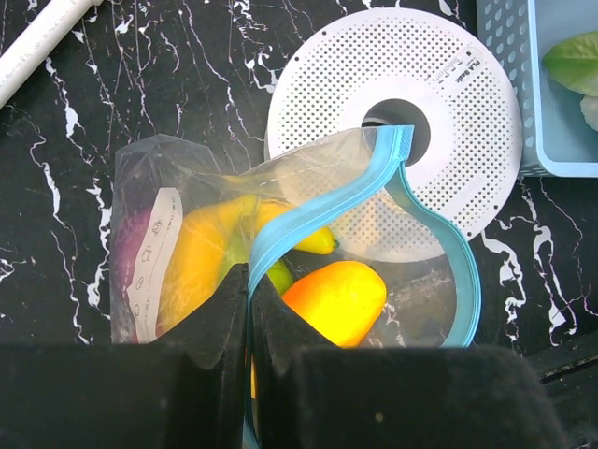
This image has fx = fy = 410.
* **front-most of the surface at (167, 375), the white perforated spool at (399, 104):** The surface at (167, 375)
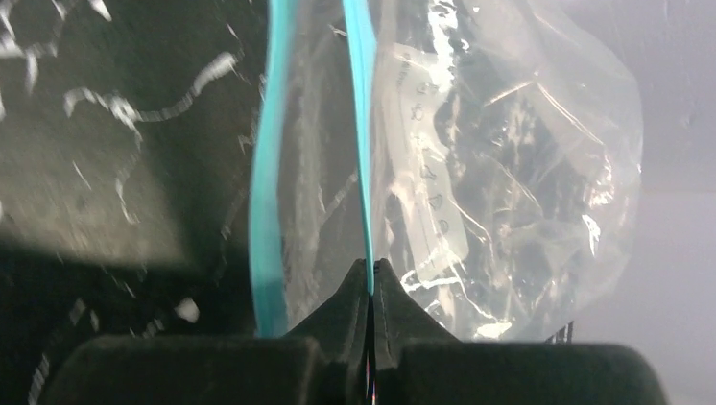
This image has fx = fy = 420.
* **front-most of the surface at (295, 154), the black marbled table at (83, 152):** The black marbled table at (83, 152)
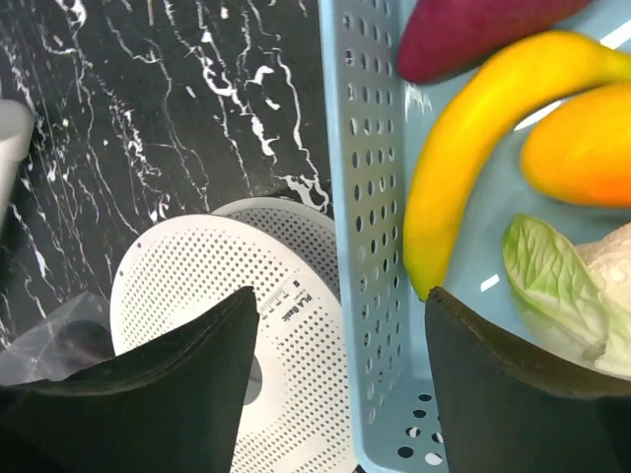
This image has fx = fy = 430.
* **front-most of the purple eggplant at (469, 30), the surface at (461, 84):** The purple eggplant at (469, 30)
